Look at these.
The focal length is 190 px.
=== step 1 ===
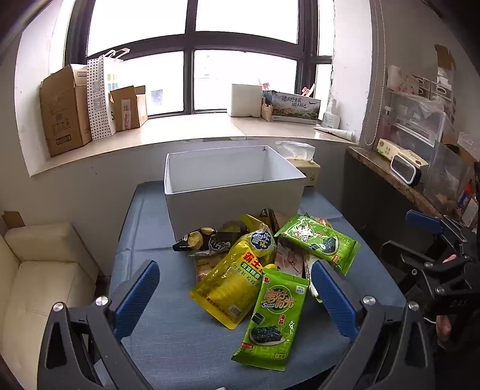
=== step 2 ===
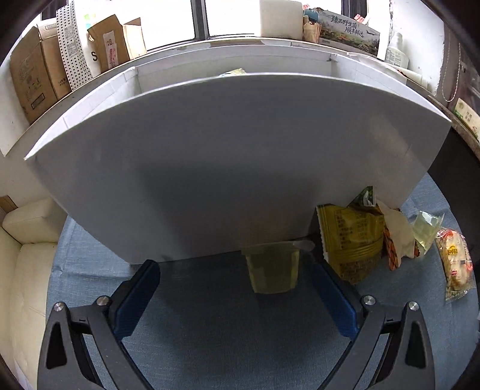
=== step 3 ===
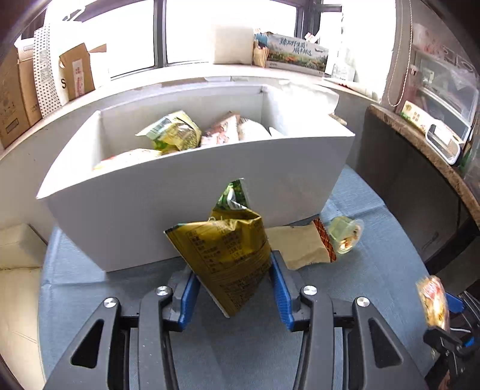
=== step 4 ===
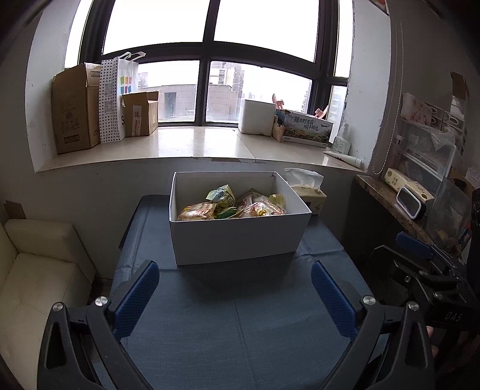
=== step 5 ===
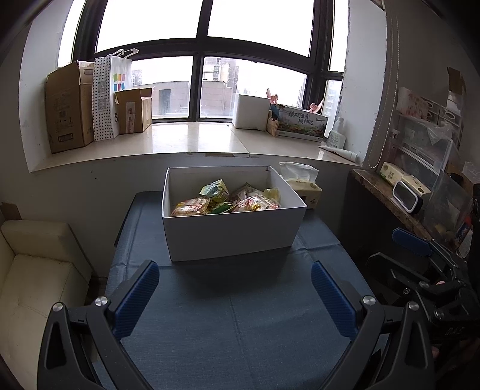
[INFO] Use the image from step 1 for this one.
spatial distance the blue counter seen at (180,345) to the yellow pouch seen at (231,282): 13.0cm
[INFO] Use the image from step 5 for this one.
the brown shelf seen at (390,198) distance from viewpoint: 50.3cm
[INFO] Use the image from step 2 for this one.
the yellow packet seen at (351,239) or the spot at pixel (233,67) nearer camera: the yellow packet seen at (351,239)
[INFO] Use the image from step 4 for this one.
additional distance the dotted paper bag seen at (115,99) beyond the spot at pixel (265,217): 21.4cm
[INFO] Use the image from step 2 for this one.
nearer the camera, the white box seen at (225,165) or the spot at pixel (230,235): the white box seen at (225,165)
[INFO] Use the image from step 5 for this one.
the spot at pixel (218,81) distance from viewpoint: 87.3cm
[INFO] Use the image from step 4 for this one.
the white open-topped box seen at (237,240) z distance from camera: 36.0cm
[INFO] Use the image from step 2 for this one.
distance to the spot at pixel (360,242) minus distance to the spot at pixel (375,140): 2.9cm
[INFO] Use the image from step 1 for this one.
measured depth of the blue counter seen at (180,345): 20.6cm
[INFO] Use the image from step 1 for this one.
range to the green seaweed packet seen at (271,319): 22.0cm
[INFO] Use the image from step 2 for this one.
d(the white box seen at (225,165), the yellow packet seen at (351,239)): 9.1cm
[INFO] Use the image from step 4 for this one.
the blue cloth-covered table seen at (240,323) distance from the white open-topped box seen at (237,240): 16.2cm
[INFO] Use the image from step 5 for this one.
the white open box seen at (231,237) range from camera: 36.0cm
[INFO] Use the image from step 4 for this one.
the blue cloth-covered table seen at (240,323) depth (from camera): 27.8cm
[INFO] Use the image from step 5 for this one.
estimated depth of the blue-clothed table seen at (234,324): 26.9cm
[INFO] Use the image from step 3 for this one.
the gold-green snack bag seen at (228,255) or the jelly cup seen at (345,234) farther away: the jelly cup
